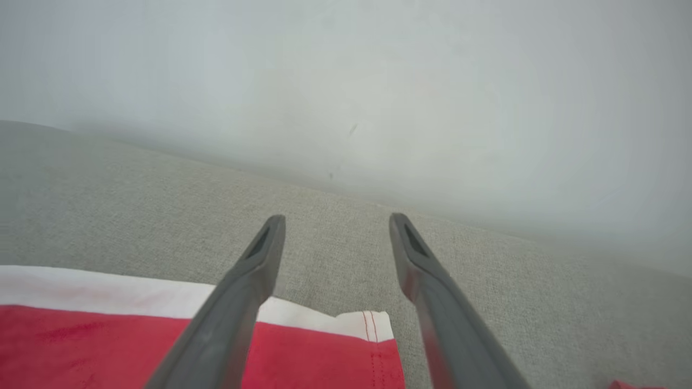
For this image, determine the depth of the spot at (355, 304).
183mm
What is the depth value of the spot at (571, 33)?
228mm
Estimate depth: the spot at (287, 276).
196mm
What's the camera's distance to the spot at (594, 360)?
162mm
